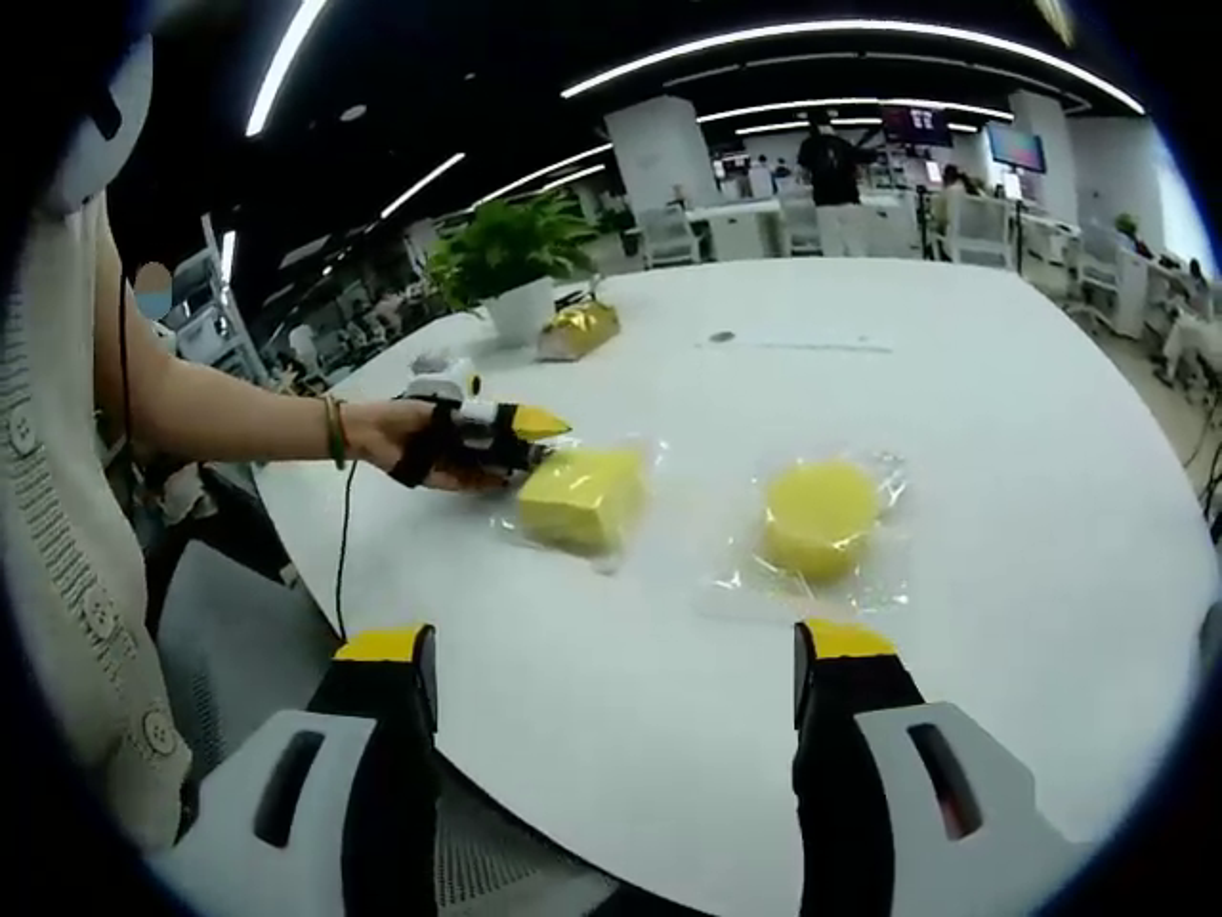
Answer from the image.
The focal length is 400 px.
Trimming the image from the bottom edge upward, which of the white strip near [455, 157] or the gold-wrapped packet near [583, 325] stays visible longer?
the white strip

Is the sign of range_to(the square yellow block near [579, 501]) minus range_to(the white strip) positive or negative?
negative

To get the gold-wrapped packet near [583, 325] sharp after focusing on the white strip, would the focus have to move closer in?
yes

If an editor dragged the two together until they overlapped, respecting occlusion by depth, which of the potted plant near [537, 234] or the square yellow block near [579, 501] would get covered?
the potted plant

